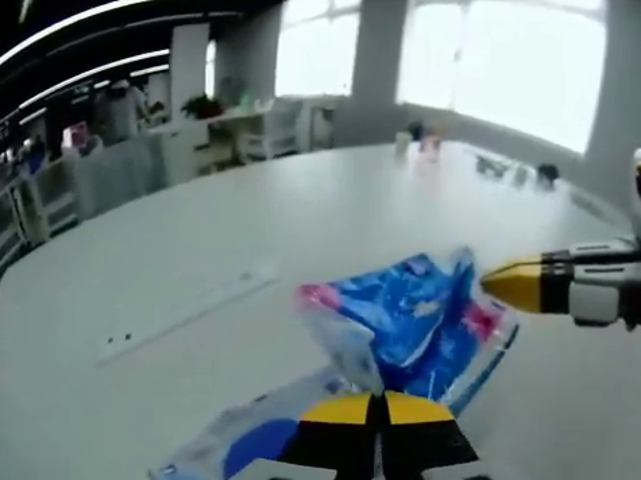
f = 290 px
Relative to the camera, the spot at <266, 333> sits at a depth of 32 cm.
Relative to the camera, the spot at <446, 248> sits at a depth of 49 cm.
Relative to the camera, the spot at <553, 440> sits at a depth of 16 cm.
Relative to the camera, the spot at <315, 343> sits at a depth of 31 cm.
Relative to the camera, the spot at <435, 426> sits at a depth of 7 cm.
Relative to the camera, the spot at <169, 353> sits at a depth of 29 cm.
